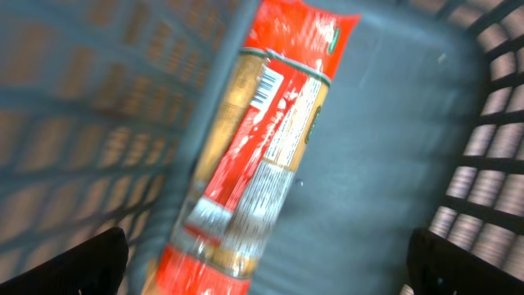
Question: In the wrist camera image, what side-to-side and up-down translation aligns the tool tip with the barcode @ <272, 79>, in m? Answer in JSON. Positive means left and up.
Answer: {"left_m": -0.008, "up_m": 0.028}

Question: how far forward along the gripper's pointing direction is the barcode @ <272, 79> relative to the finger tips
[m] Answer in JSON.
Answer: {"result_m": 0.146}

